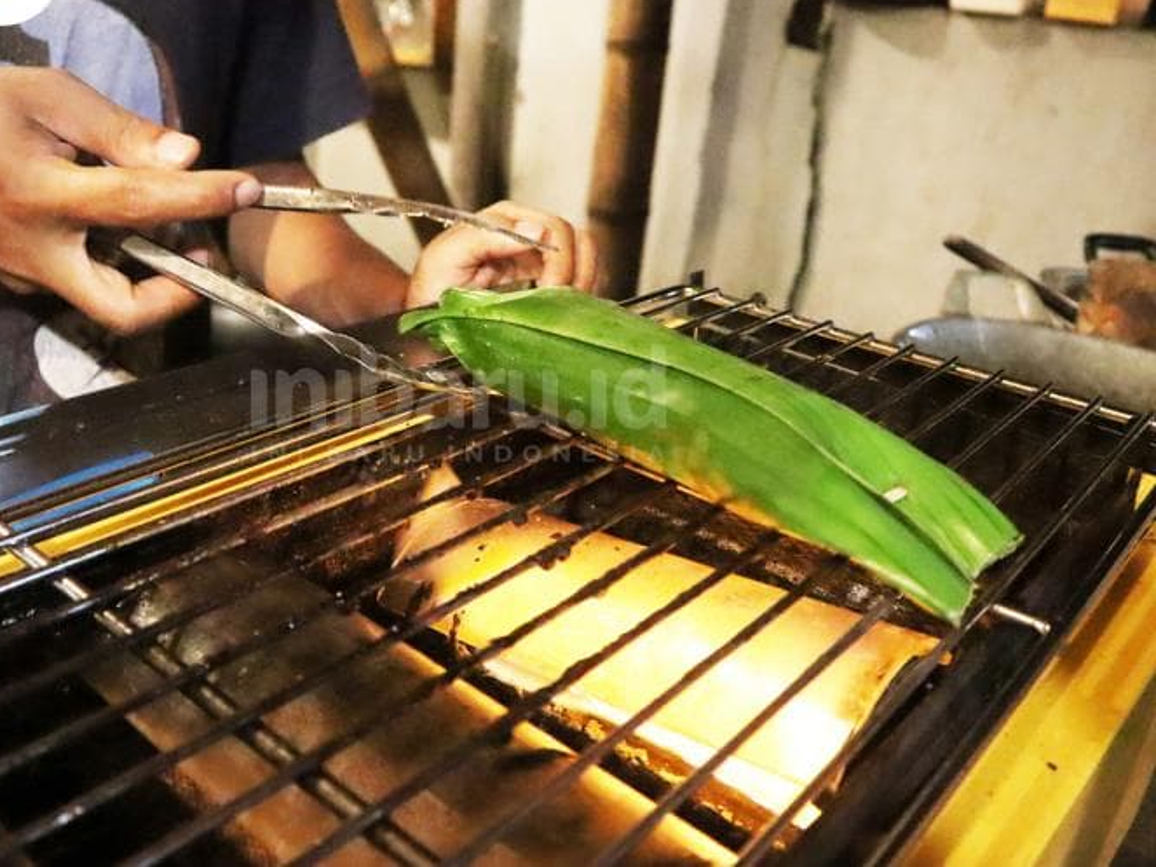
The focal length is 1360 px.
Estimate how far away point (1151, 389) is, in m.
0.677
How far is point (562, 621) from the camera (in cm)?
49.6
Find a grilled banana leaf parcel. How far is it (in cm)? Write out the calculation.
Position in the image: (731, 435)
Edges: (443, 299), (1003, 555)
Size in the image = √((1003 − 443)² + (555 − 299)²) = 616 px
Real size ≈ 23.0 cm
Distance from the camera = focal length × real size / size in the image = 1360 × 23.0 / 616 = 50.8 cm
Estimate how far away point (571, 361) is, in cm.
54.7
